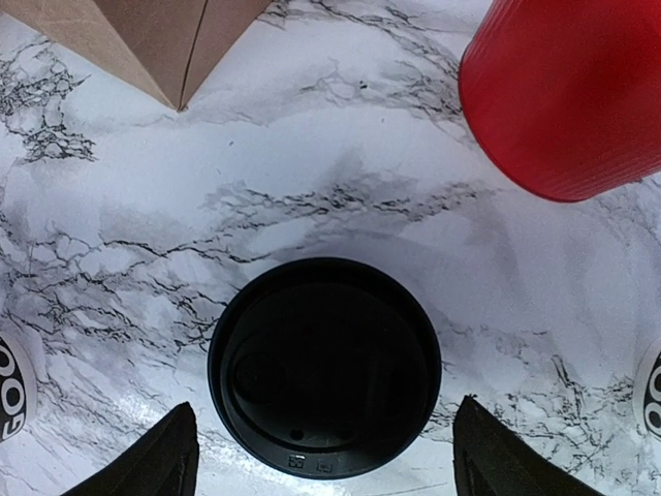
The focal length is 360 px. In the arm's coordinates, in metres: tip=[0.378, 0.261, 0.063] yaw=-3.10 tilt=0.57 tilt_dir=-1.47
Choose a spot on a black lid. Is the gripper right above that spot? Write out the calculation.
Black lid: pixel (324, 355)
Going straight down, the gripper lands at: (326, 405)
Offset right in the image ≈ -0.001 m
Offset up in the image ≈ 0.017 m
Image right, in the arm's axes = (cos(yaw), sin(yaw)) = (cos(-3.10), sin(-3.10)) = (-0.999, -0.042)
Image up, in the arm's axes = (-sin(yaw), cos(yaw)) = (0.042, -0.999)
Move = offset right × image right + offset up × image up = -0.001 × (-0.999, -0.042) + 0.017 × (0.042, -0.999) = (0.002, -0.017) m
Target = tip + move = (0.378, 0.261) + (0.002, -0.017) = (0.380, 0.244) m
Distance to move = √(0.002² + (-0.017)²) = 0.017 m
Lined up (within 0.02 m)? 0.017 < 0.02, so yes
